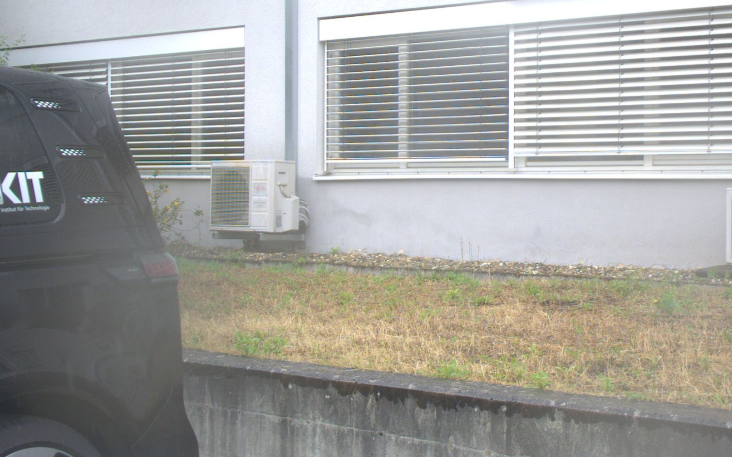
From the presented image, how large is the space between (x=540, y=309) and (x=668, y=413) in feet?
12.3

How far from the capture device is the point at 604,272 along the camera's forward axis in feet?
38.5

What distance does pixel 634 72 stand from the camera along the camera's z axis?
1172 centimetres

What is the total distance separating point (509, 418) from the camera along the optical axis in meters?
5.60

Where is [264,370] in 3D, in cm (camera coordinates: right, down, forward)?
(-44, 61, 674)

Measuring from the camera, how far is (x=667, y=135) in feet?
37.9

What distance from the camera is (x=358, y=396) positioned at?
20.0 feet

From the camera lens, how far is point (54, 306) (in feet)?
15.9

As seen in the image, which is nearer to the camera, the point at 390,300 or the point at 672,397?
the point at 672,397

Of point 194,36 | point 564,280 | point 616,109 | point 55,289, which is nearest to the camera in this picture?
point 55,289

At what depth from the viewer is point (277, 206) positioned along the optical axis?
13.6 m

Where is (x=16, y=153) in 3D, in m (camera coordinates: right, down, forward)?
(-1.10, -0.24, 4.91)

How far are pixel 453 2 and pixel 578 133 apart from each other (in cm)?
153

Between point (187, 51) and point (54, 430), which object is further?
point (187, 51)

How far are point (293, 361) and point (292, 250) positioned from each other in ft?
23.9

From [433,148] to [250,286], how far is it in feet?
8.38

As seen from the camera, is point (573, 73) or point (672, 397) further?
point (573, 73)

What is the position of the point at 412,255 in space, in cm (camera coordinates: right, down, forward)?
(39, 23, 1324)

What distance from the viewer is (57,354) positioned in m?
4.86

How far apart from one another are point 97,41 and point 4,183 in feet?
38.0

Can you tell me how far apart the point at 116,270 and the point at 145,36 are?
10.8 meters

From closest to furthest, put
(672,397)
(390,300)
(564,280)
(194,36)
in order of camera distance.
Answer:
1. (672,397)
2. (390,300)
3. (564,280)
4. (194,36)

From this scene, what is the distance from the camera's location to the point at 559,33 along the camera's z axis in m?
12.3
